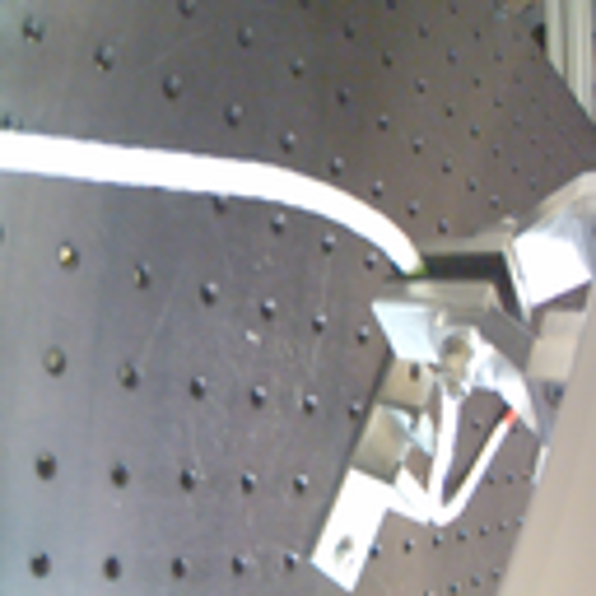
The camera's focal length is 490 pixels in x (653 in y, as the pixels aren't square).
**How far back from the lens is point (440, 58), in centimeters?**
23.9 cm.

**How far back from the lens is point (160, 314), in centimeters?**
15.2 cm.

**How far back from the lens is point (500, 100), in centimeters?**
27.6 cm.

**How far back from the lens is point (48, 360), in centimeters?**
13.2 cm.

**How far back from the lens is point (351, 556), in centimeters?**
19.8 cm.

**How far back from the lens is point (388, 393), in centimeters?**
21.1 cm.

